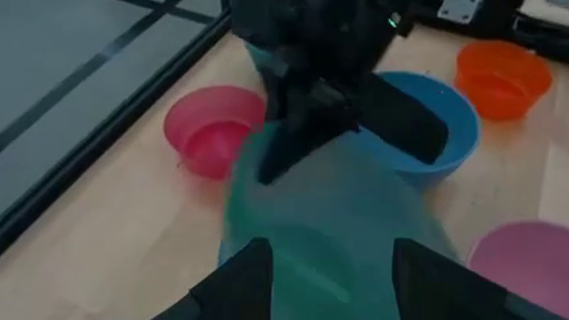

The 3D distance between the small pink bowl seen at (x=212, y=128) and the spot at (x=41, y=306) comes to 26.0 cm.
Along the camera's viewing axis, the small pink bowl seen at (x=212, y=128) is 53.2 cm out.
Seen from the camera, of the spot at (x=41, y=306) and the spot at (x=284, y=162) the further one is the spot at (x=41, y=306).
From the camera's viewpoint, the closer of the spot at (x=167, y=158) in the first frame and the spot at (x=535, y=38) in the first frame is the spot at (x=167, y=158) in the first frame.
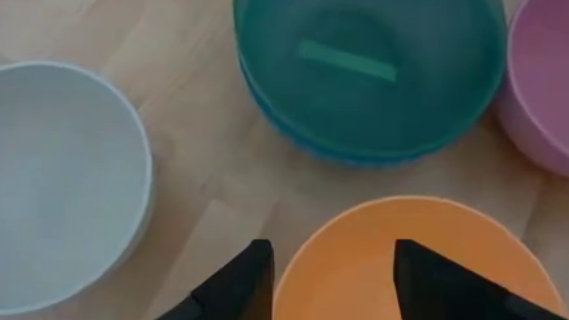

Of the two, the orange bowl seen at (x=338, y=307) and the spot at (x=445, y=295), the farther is the orange bowl seen at (x=338, y=307).
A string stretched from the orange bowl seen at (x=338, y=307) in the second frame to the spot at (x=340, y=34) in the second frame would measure 19.7 cm.
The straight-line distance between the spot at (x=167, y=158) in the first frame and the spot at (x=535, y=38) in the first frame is 55.6 cm.
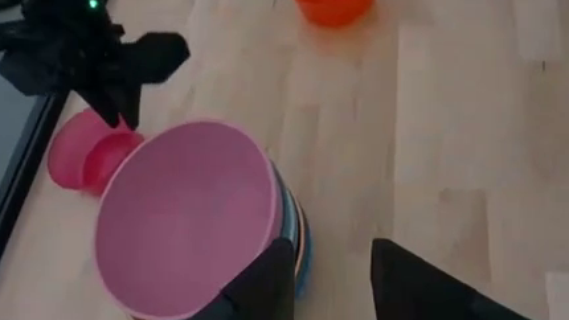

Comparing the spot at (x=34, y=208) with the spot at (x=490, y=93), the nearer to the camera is the spot at (x=490, y=93).
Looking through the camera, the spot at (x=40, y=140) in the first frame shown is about 152.6 cm away.
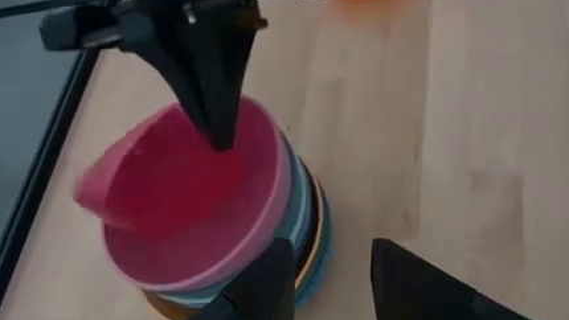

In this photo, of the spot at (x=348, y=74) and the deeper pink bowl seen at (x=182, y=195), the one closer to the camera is the deeper pink bowl seen at (x=182, y=195).
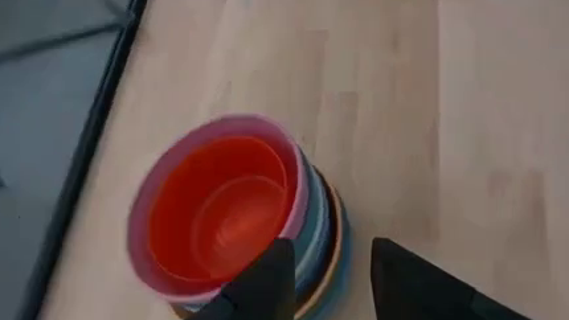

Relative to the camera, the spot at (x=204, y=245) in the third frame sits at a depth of 33.9 cm.
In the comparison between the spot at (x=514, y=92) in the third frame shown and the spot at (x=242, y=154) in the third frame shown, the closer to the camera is the spot at (x=242, y=154) in the third frame shown.
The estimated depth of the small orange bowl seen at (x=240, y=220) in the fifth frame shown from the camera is 35.6 cm.
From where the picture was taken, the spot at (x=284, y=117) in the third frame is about 51.1 cm away.
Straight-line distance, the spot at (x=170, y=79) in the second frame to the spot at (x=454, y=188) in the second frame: 23.6 cm.
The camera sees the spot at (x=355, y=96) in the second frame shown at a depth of 31.0 cm.
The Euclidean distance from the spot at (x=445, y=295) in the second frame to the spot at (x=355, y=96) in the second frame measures 24.5 cm.
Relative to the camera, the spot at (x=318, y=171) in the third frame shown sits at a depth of 46.3 cm.
